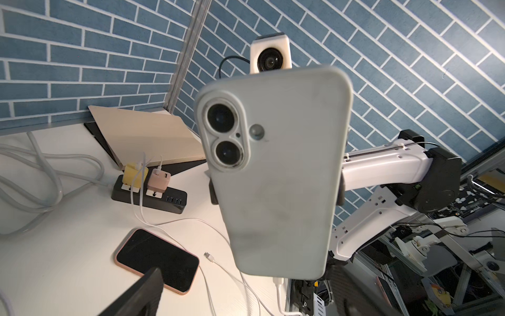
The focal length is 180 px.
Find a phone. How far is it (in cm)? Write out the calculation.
Position in the image: (276, 175)
Edge pixels: (213, 184), (341, 169)
Span in the image = sqrt((341 - 213)**2 + (184 - 169)**2) = 129 px
Real span ~ 7.6 cm
Distance = focal length * real span / span in the image = 180 * 7.6 / 129 = 10.6 cm
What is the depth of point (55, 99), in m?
0.423
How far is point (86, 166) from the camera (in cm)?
40.6
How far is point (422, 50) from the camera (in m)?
0.498
